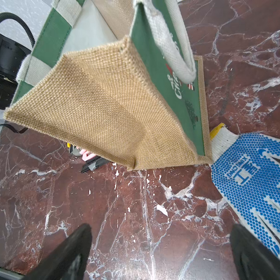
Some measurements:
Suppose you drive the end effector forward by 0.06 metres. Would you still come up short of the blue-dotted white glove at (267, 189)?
Yep.
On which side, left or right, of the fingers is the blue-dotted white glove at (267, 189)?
Right.
